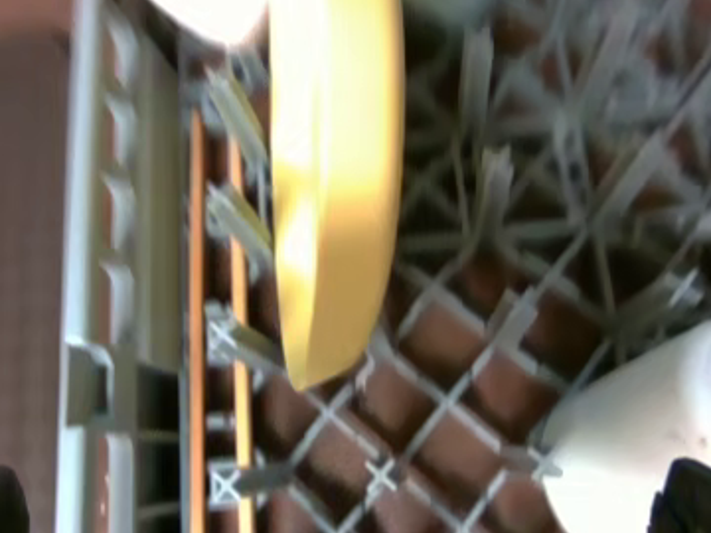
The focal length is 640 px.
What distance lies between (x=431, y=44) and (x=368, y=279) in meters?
0.220

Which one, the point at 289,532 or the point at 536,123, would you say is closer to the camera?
the point at 289,532

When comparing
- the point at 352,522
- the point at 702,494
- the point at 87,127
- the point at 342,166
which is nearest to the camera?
the point at 702,494

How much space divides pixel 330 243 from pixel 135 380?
15.0 centimetres

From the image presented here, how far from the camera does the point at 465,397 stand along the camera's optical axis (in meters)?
0.298

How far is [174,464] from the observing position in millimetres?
299

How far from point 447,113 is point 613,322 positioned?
0.425 feet

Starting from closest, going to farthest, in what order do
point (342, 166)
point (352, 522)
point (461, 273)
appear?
1. point (342, 166)
2. point (352, 522)
3. point (461, 273)

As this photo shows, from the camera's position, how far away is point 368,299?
0.169 meters

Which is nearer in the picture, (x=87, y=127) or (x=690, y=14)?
(x=87, y=127)

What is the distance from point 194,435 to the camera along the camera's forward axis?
0.962ft

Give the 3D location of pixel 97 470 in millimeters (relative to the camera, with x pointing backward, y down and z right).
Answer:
(-226, 74, -93)

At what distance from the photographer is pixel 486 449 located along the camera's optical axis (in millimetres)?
292

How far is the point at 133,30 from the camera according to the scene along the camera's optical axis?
0.998 feet

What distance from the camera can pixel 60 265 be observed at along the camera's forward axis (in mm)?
346

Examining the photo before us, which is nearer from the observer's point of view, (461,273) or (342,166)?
(342,166)

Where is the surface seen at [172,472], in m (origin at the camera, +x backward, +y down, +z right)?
(-0.295, 0.097, -0.086)

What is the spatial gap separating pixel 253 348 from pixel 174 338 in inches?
2.60

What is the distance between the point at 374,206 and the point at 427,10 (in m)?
0.206

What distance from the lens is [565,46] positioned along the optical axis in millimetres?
333

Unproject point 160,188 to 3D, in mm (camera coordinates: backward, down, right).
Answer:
(-309, -38, -95)

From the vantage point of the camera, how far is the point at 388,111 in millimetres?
148

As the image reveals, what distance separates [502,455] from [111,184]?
0.202 metres
